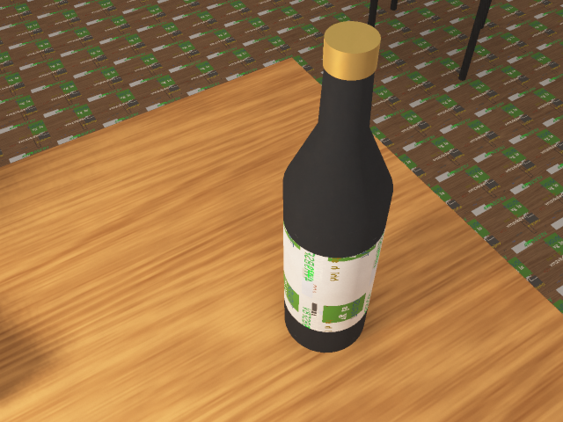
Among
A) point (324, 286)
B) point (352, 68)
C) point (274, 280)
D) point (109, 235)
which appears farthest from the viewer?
point (109, 235)

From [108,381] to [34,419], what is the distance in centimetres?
6.5

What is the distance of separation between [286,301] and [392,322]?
110mm

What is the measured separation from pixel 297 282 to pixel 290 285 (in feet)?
0.057

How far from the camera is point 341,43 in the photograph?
293 mm

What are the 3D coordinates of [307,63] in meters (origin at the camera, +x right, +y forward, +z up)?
(0.103, 2.220, 0.585)

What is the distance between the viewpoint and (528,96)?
2.079 metres

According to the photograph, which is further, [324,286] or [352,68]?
[324,286]

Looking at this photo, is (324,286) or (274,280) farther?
(274,280)

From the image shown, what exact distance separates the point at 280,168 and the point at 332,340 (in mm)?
237

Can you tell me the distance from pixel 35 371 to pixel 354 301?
29.0 centimetres

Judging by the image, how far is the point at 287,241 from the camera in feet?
1.356

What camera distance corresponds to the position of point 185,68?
221.0 centimetres

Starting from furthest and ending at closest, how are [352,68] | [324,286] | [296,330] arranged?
[296,330], [324,286], [352,68]

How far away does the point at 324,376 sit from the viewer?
49.1 cm

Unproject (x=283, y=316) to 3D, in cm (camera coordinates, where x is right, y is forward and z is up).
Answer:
(0.2, 52.8, -10.0)

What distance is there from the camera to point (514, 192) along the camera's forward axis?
1.779 metres

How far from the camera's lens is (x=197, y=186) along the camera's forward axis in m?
0.635

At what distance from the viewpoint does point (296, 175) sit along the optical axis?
0.367 meters

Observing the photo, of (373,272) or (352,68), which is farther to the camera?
(373,272)

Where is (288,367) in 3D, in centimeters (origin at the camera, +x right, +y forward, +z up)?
(0.7, 49.7, -13.9)

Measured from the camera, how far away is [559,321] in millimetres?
523

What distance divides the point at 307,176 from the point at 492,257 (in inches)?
11.78
